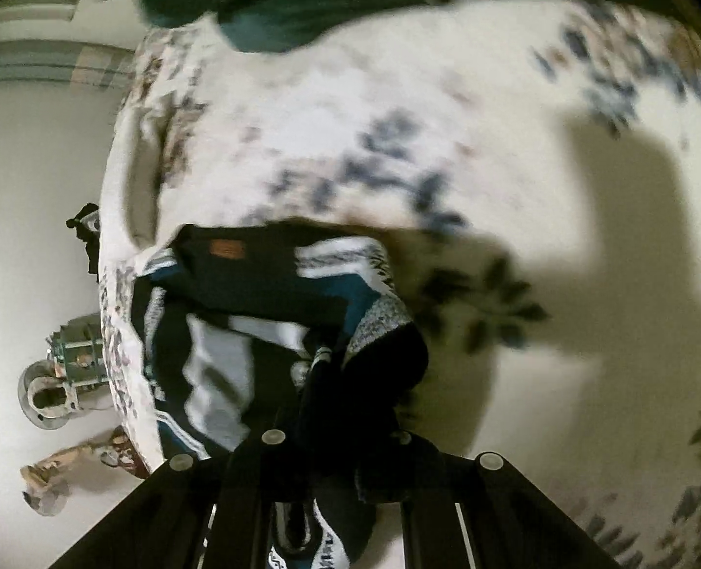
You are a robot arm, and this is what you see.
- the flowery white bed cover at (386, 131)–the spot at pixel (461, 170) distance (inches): 2
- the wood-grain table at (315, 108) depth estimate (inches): wood-grain table not found
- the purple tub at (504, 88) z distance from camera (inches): no purple tub in this image
